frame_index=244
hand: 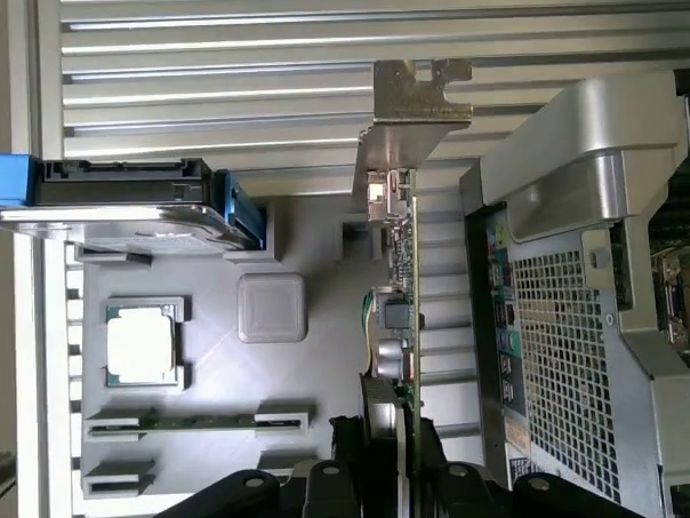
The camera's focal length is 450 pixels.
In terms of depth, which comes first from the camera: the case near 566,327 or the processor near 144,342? the case
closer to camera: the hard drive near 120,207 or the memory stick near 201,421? the hard drive
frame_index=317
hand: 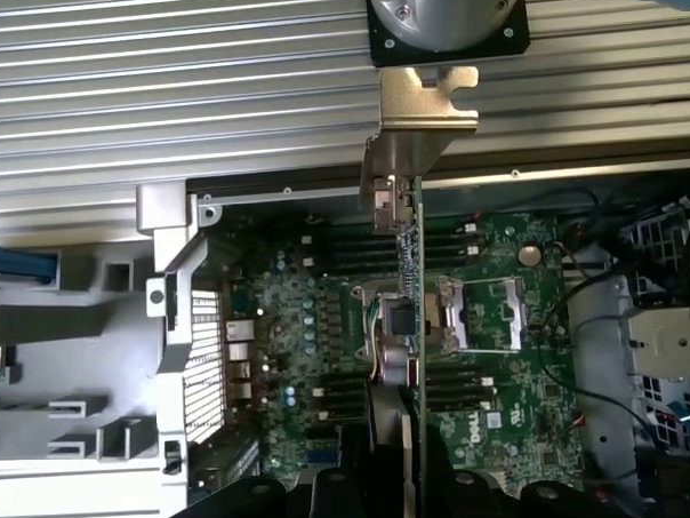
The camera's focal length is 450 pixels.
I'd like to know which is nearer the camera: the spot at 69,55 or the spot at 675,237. the spot at 675,237
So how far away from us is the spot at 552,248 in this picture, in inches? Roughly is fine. 16 in
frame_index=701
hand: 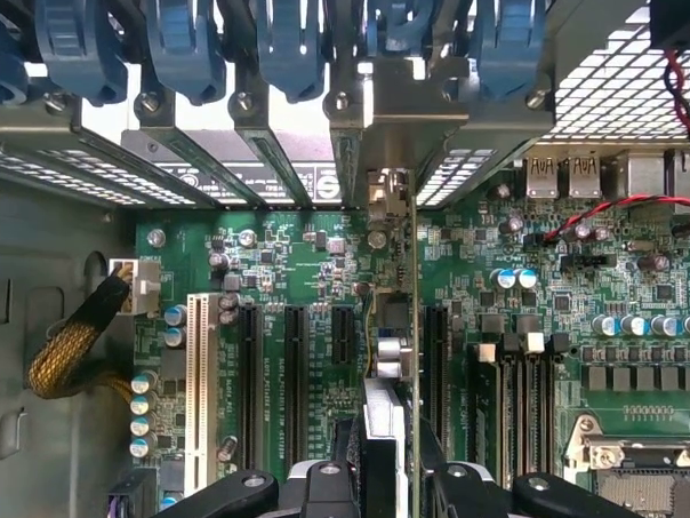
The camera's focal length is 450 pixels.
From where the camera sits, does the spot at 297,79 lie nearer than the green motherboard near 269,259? yes
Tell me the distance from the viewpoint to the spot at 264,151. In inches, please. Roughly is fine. 5 in
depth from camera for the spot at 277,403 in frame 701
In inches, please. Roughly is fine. 8 in
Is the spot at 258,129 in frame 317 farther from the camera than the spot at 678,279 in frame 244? yes
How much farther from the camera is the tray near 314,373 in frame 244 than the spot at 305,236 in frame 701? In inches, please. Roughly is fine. 5 in
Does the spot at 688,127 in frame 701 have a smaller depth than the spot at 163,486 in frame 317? yes
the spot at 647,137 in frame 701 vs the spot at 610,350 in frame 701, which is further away the spot at 610,350 in frame 701
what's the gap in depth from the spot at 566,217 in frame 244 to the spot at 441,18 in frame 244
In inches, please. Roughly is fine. 6 in
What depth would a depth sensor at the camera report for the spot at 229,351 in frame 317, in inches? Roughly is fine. 15 in
